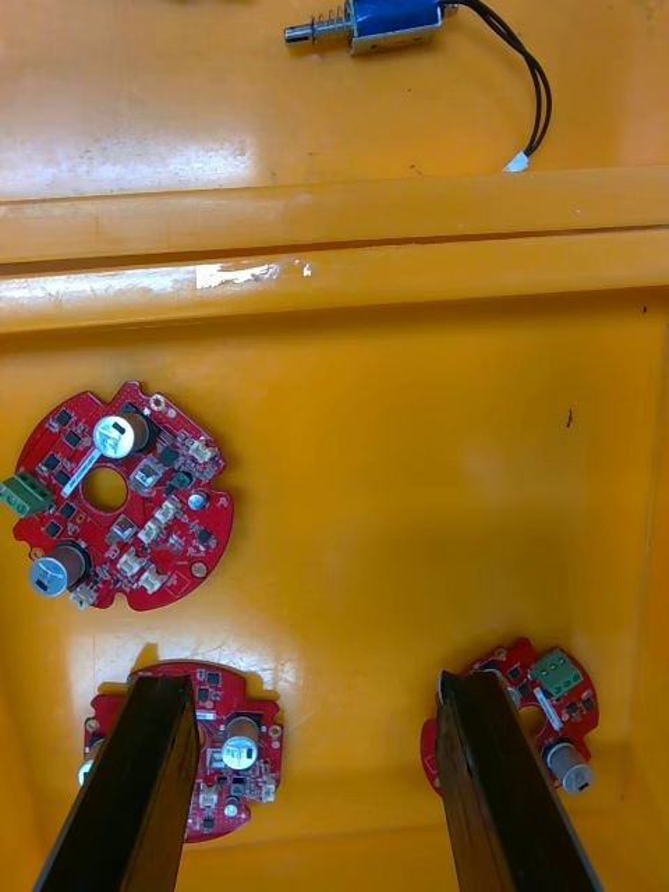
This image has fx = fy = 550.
As far as I can tell, the red circuit board at pixel (x=226, y=694) is 0.25 meters from the camera.
The red circuit board at pixel (x=226, y=694) and the metal cylinder at pixel (x=62, y=567) sit about 0.10 meters from each other.
Measured from the camera, the metal cylinder at pixel (x=62, y=567) is 0.21 meters away.
